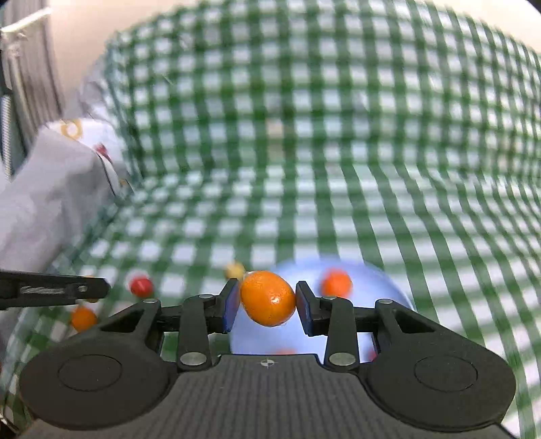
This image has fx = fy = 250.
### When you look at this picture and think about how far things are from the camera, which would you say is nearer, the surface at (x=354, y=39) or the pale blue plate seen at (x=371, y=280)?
Comparing the surface at (x=354, y=39) and the pale blue plate seen at (x=371, y=280), the smaller distance from the camera belongs to the pale blue plate seen at (x=371, y=280).

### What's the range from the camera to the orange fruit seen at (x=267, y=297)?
Seen from the camera, the orange fruit seen at (x=267, y=297) lies at a depth of 13cm.

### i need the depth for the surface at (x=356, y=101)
From the look of it, the surface at (x=356, y=101) is 46cm from the camera.

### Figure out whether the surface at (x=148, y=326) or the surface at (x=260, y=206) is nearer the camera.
From the camera's viewpoint, the closer of the surface at (x=260, y=206) and the surface at (x=148, y=326) is the surface at (x=148, y=326).

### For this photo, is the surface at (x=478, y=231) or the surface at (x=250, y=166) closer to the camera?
Out of the surface at (x=478, y=231) and the surface at (x=250, y=166), closest to the camera is the surface at (x=478, y=231).

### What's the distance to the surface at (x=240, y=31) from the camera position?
The image puts the surface at (x=240, y=31) at a depth of 41cm.

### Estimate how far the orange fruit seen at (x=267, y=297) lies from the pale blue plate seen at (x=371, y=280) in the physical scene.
A string stretched from the pale blue plate seen at (x=371, y=280) to the orange fruit seen at (x=267, y=297) would measure 20cm.

